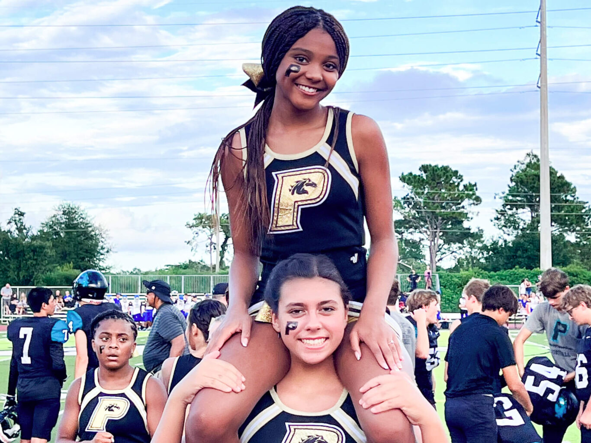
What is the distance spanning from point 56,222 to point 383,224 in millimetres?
61524

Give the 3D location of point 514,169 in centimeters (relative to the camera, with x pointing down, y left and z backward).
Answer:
(-443, -1851, -6475)

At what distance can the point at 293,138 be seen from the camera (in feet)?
9.55

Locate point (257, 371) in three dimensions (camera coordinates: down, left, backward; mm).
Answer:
(525, 134, -2682)

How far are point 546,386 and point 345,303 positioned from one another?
493cm

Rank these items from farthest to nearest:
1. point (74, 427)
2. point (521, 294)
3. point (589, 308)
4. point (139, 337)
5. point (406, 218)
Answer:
point (406, 218), point (521, 294), point (139, 337), point (589, 308), point (74, 427)

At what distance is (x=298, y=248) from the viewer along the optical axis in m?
2.90

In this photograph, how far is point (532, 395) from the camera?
7012 millimetres

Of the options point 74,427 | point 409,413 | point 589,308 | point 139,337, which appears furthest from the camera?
point 139,337

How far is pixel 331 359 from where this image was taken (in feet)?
9.29

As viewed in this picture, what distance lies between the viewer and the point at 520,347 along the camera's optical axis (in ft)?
25.9

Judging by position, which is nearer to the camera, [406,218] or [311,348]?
[311,348]

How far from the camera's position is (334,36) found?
9.34ft

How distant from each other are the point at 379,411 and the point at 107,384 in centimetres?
237

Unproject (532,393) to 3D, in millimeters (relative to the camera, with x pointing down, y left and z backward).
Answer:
(1580, -2168, -7004)

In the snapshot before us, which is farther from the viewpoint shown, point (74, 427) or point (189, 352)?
point (189, 352)

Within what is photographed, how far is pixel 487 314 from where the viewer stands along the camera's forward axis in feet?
21.7

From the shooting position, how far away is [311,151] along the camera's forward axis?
284cm

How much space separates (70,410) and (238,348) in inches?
79.0

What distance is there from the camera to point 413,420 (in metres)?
2.54

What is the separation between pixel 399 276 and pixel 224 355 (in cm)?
3393

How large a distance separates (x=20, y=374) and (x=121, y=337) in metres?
3.63

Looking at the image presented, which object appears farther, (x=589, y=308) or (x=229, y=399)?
(x=589, y=308)
